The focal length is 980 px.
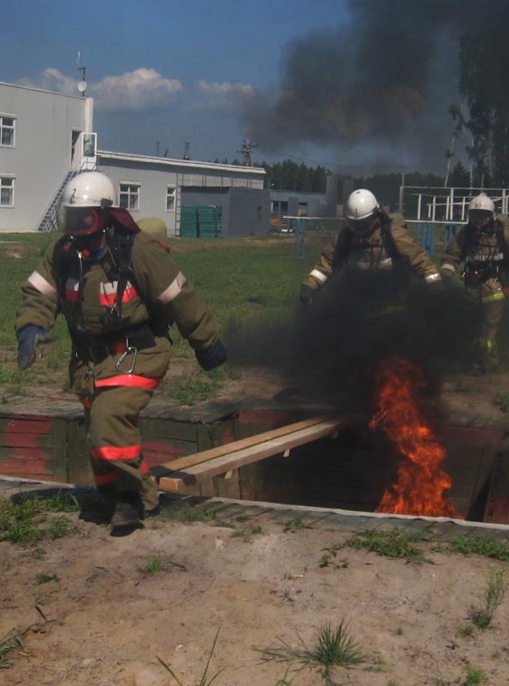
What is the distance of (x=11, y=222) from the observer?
4122cm

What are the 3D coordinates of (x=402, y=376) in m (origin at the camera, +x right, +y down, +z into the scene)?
(1.06, 0.24, 7.03)

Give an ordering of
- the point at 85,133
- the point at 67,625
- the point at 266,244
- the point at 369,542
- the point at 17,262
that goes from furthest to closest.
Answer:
the point at 85,133, the point at 266,244, the point at 17,262, the point at 369,542, the point at 67,625

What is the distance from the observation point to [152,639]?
3.45 metres

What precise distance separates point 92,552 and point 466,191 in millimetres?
11207

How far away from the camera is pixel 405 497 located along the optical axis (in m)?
6.47

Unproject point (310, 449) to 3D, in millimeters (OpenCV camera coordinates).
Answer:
(401, 760, 6990)

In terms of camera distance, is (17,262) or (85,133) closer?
(17,262)

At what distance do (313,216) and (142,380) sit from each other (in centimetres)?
832

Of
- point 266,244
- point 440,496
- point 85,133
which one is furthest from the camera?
point 85,133

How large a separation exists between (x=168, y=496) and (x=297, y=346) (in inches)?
132

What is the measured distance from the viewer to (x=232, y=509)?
4.92 meters

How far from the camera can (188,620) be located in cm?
359

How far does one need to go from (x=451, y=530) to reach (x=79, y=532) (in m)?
1.72

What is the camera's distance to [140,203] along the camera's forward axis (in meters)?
45.0

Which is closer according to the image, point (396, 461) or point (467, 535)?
point (467, 535)

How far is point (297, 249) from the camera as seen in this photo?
2097 cm

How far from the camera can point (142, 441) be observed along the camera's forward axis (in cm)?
714

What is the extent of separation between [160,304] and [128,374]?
1.21 feet

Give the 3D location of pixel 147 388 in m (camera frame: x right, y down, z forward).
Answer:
(-0.52, 0.22, 4.76)

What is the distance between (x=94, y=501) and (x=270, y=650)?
76.8 inches

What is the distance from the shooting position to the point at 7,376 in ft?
28.5

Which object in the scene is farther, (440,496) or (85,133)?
(85,133)
